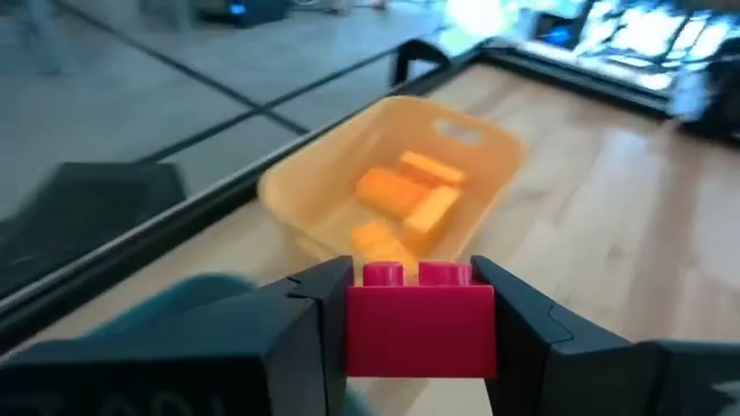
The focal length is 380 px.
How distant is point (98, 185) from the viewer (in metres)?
0.77

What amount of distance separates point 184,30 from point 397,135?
3209 mm

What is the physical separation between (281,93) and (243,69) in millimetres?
428

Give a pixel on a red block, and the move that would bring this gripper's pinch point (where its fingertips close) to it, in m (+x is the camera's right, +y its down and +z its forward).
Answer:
(421, 320), offset (0.000, 0.004, -0.030)

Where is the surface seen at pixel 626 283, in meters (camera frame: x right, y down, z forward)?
(0.218, 0.062, 0.320)

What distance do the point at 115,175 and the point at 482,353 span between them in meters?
0.93

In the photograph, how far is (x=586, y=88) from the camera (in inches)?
22.85

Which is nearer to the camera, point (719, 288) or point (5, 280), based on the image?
point (719, 288)

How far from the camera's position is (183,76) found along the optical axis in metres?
2.33

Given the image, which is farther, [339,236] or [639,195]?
[639,195]

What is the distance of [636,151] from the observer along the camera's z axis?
0.48m

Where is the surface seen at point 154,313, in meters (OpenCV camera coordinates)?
(-0.107, 0.050, 0.181)

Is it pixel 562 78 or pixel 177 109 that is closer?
pixel 562 78

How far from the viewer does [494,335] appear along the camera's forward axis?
7.5 cm

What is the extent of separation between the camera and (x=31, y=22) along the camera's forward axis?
2.36 meters

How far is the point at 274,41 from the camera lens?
2.83 m

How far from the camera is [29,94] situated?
6.740ft

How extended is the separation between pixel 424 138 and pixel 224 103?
201.5 cm
